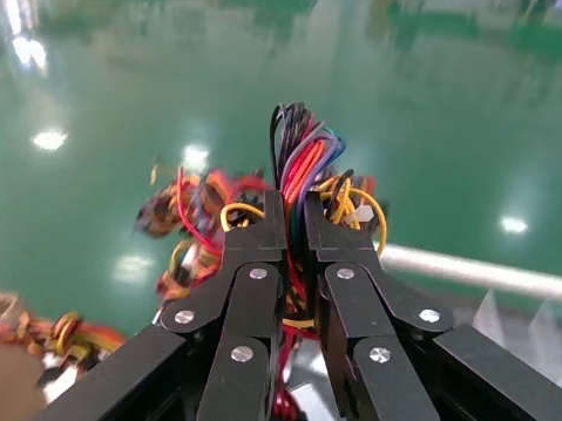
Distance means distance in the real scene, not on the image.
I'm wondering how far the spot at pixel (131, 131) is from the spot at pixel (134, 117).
~0.5 feet.
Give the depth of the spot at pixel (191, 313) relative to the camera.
~0.3 feet.
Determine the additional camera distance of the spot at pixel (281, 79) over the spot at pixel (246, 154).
~2.5 feet.
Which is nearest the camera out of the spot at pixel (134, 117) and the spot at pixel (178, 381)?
The spot at pixel (178, 381).
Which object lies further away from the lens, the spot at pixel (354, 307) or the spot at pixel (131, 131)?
The spot at pixel (131, 131).
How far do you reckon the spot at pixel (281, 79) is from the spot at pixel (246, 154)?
~3.1 feet.
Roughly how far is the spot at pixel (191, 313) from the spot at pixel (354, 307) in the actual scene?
~0.1 feet.
